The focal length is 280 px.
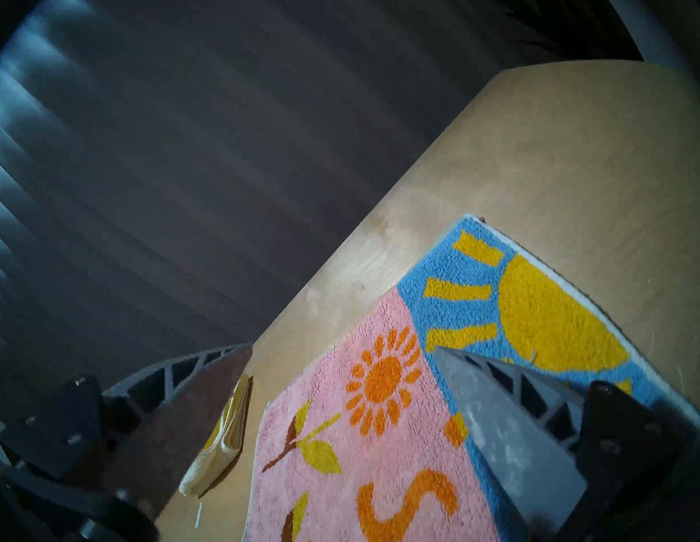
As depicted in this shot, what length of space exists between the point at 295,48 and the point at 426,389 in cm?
99.1

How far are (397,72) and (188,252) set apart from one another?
1023mm

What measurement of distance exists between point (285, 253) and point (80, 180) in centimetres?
88.4

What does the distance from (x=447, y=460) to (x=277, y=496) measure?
7.64 inches

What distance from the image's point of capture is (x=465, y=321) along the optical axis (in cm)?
20.4

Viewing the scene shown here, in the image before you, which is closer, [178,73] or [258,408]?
[258,408]

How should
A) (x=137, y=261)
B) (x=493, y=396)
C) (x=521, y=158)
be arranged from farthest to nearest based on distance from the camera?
1. (x=137, y=261)
2. (x=521, y=158)
3. (x=493, y=396)

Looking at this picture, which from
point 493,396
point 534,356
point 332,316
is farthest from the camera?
point 332,316

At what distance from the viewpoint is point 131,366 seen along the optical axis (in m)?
1.337

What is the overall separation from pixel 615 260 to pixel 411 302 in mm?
161

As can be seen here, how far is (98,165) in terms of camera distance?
865mm

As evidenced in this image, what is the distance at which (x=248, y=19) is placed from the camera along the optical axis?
0.709m

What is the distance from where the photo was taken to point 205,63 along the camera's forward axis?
2.489 ft

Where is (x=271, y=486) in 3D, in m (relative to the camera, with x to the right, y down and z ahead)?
(-0.082, 0.229, 0.262)

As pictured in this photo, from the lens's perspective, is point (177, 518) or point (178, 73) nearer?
point (177, 518)

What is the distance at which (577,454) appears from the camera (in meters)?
0.045

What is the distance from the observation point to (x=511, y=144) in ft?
0.960

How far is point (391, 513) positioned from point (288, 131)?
99.2 cm

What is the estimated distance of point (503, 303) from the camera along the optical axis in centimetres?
18.6

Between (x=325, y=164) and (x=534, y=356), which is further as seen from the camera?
(x=325, y=164)

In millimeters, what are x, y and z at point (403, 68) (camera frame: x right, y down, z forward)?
(176, -653, 821)

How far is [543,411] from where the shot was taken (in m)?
0.064

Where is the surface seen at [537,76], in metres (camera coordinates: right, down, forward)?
(0.261, -0.270, 0.323)
